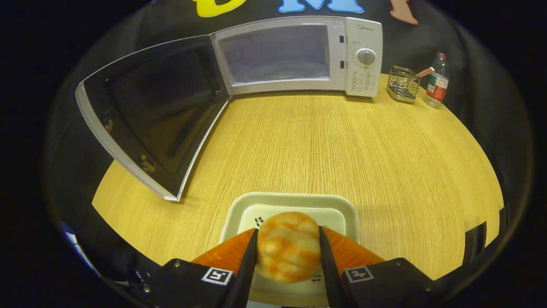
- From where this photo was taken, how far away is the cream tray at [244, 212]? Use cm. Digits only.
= 19.5
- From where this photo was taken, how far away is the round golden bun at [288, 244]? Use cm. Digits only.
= 10.0
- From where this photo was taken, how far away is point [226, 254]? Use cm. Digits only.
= 8.9
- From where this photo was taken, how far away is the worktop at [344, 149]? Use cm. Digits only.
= 25.0
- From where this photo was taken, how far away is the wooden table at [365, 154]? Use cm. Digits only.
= 23.4
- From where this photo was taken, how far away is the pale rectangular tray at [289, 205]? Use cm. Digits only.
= 19.1
